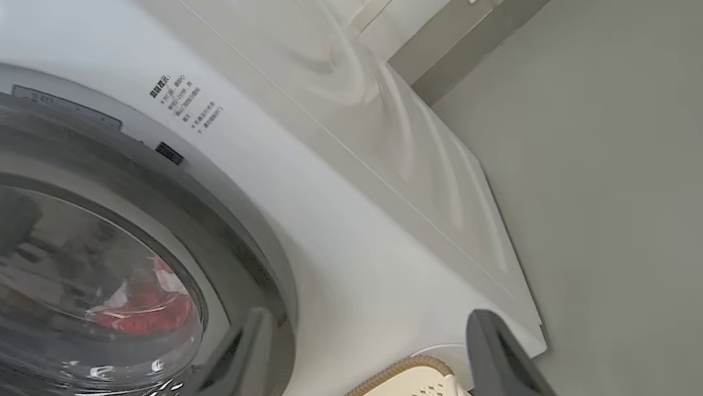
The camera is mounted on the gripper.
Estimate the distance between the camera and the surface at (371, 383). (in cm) 56.5
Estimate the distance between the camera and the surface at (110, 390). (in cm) 56.2
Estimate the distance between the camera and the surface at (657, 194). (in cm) 58.1
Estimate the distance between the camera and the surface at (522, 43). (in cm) 103.9
